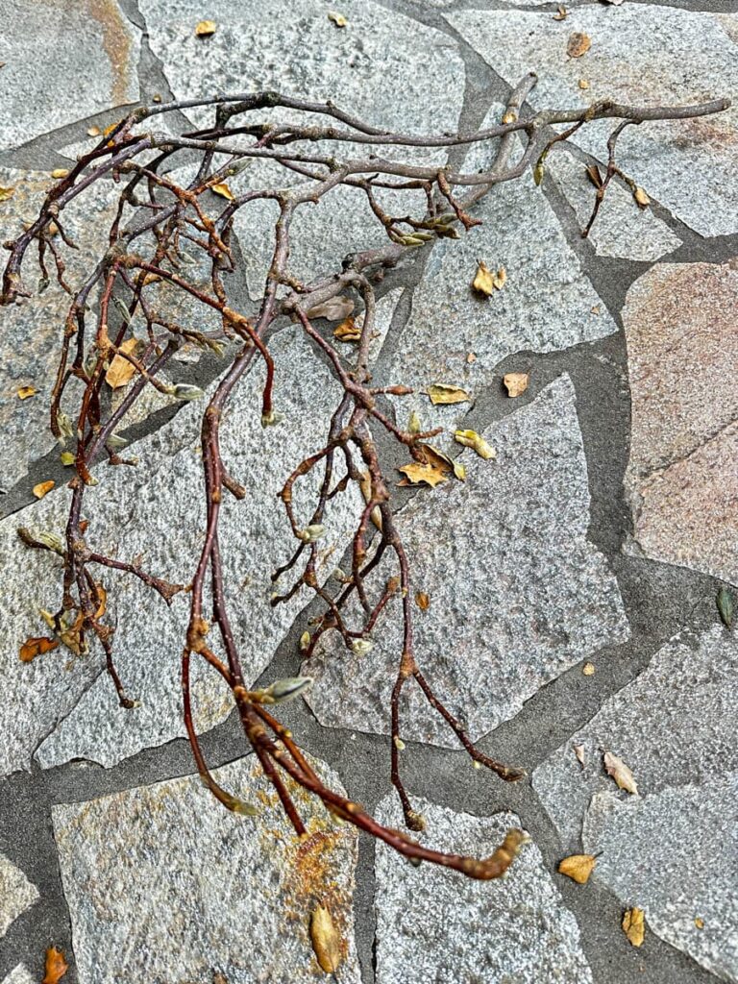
<question>Please tell me the depth of the surface at [179, 547] as seen from the camera. A rough figure will do.</question>
<answer>Looks like 44 inches.</answer>
<question>Distance, the small leaf fragment near [325, 939] to the irregular flagstone near [486, 588]? A rough figure will do.</question>
<answer>My estimate is 11 inches.</answer>
<question>The surface at [442, 518] and the surface at [84, 808]: distance? A rough figure will do.</question>
<answer>15 inches</answer>
<question>what depth is the irregular flagstone near [486, 588] at
A rough figure will do.</question>
<answer>I'd say 42 inches.</answer>
<question>I need to know: is the small leaf fragment near [325, 939] over 79 inches from the camera? Return a boolean.</question>
<answer>false</answer>
